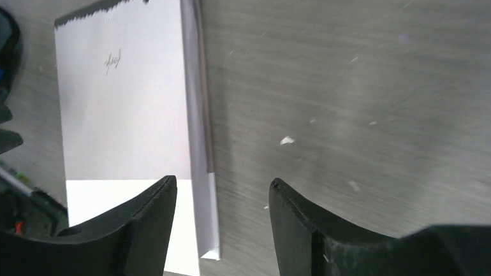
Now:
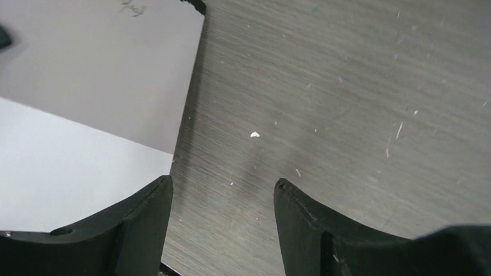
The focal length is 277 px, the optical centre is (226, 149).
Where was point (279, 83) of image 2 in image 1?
[310, 65]
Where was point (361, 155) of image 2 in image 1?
[457, 152]
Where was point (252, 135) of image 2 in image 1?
[284, 142]
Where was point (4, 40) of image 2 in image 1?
moved
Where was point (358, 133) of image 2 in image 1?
[445, 118]
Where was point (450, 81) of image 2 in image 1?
out of view
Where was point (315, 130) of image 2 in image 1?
[374, 122]
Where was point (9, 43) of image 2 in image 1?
moved
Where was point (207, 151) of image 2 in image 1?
[231, 169]
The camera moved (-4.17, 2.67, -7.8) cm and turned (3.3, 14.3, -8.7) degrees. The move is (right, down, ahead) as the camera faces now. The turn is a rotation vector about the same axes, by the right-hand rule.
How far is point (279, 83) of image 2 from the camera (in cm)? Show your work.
In image 1: (310, 65)
Lens distortion: small
Without the rotation = (310, 65) rotated by (-3.3, -14.3, 8.7) degrees = (248, 93)
Shift in x = 248 - 279 = -31 px
Pixels from centre = 248 - 226 = 22 px
Depth = (focal length * move right - pixels from centre * move ahead) / shift = (277 * (-4.17) - 22 * (-7.8)) / (-31) = (-1155.09 - (-171.6)) / (-31) = -983.49 / (-31) = 31.7 cm
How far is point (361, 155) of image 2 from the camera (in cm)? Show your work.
In image 1: (457, 152)
Lens distortion: small
Without the rotation = (457, 152) rotated by (-3.3, -14.3, 8.7) degrees = (356, 192)
Shift in y = 192 - 155 = 37 px
Pixels from centre = 192 - 149 = 43 px
Depth = (focal length * move down - pixels from centre * move ahead) / shift = (277 * 2.67 - 43 * (-7.8)) / 37 = (739.59 - (-335.4)) / 37 = 1074.99 / 37 = 29.1 cm
